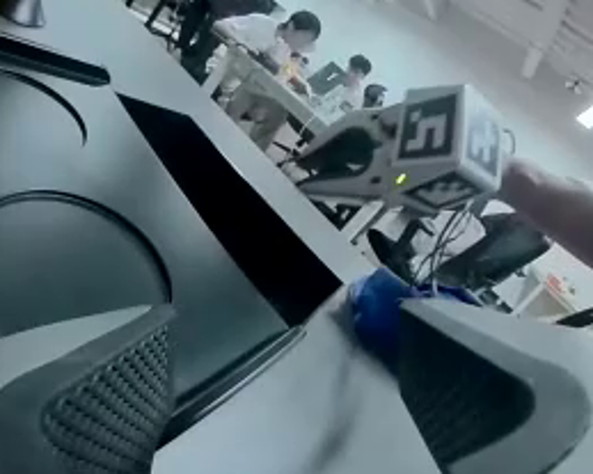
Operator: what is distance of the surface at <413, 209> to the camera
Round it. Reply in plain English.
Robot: In camera coordinates, the surface at <413, 209> has a depth of 29 centimeters.
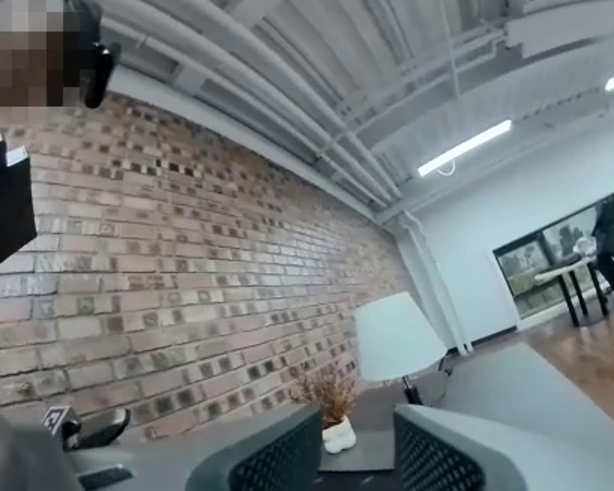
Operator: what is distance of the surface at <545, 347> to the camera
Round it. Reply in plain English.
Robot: In camera coordinates, the surface at <545, 347> has a depth of 141 centimeters.
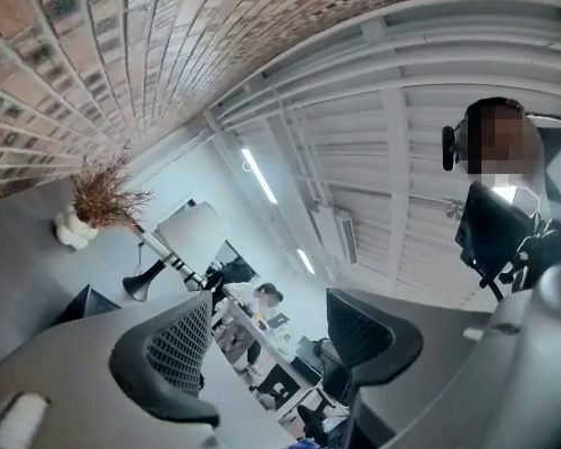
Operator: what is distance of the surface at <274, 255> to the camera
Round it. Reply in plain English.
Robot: In camera coordinates, the surface at <274, 255> has a depth of 562 centimeters.
